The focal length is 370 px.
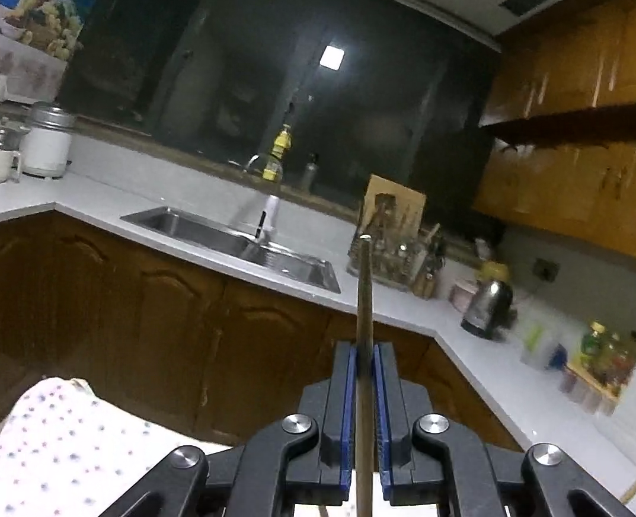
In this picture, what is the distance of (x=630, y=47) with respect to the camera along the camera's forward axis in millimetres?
677

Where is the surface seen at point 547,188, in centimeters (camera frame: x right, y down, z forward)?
(87.3, -27.3, 119.3)

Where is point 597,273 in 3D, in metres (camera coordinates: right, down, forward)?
(1.083, 0.060, 1.126)

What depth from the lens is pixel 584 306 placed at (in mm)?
1154

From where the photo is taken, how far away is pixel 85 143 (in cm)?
150.2

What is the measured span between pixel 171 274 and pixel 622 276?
5.150 feet

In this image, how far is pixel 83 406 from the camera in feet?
1.281

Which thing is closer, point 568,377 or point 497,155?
point 568,377

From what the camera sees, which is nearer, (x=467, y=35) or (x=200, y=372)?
(x=200, y=372)

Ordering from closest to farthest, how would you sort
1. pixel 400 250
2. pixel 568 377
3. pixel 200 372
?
pixel 568 377 → pixel 200 372 → pixel 400 250

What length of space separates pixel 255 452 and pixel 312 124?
1785mm

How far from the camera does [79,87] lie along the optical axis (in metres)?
1.553

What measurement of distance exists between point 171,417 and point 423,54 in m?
2.063

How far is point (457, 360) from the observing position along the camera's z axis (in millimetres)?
996

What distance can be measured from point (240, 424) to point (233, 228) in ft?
2.762

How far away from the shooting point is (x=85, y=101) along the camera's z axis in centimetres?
157.9

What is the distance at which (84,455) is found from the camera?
12.71 inches

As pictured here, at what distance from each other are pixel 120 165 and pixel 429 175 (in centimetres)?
154.6

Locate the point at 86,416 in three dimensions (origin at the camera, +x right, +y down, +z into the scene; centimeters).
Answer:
(-31.2, 20.2, 37.8)

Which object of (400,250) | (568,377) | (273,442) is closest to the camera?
(273,442)

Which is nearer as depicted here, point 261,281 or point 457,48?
point 261,281

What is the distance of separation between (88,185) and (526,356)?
189.0 cm

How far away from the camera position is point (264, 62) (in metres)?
1.646
